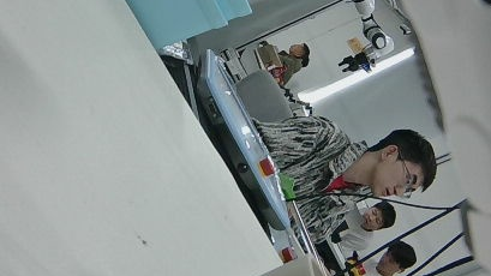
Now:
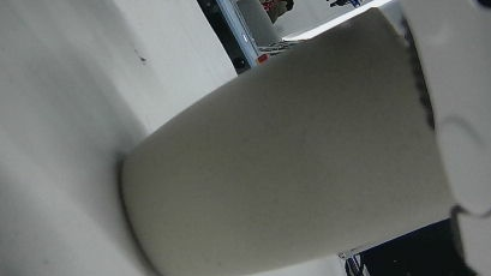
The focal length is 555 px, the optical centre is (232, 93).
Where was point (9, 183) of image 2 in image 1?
out of view
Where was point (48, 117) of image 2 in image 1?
out of view
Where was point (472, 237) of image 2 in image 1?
on the gripper
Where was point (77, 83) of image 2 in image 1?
out of view
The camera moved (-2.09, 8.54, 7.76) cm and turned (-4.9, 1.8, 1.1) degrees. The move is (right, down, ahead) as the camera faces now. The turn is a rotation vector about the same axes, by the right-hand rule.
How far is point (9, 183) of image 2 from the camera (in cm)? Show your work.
Same point in image 1: out of view, so can't triangulate
Estimated depth ≈ 13.3 cm
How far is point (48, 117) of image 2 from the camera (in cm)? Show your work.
Same point in image 1: out of view, so can't triangulate
Estimated depth ≈ 16.6 cm
